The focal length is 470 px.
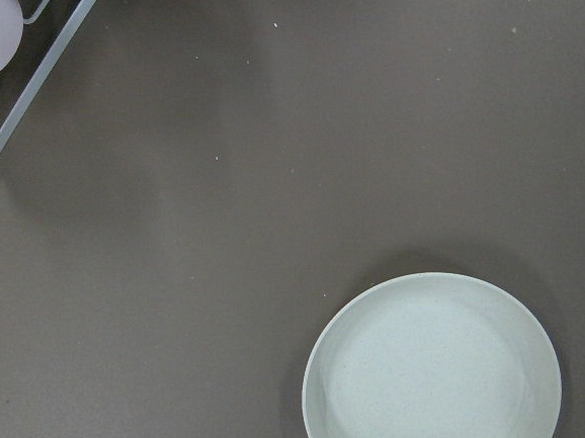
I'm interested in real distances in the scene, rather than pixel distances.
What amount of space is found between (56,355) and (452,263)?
1.088ft

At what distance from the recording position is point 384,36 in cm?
35.9

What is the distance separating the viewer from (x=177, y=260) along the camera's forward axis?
38.0cm

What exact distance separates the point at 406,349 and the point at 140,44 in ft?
1.051

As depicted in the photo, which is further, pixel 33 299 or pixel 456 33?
pixel 33 299

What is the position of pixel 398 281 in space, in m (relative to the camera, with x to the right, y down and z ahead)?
(0.084, 0.050, 0.371)

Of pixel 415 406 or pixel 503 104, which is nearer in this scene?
pixel 503 104

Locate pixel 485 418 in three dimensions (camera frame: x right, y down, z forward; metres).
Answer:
(0.161, 0.166, 0.388)

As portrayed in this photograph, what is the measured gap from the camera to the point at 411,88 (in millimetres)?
362

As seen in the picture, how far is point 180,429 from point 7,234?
212mm

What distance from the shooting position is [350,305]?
1.191 ft

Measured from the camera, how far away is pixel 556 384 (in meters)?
0.375

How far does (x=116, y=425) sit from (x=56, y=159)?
0.732ft

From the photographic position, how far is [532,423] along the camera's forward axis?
0.382 m

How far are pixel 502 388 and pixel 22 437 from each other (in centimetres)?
40.2

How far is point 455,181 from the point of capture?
1.211 feet

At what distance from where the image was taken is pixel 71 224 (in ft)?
1.241

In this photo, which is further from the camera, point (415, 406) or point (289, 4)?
point (415, 406)

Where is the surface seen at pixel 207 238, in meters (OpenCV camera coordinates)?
(-0.067, 0.015, 0.377)

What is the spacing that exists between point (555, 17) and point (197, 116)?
28.5 centimetres

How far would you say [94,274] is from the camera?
15.04 inches
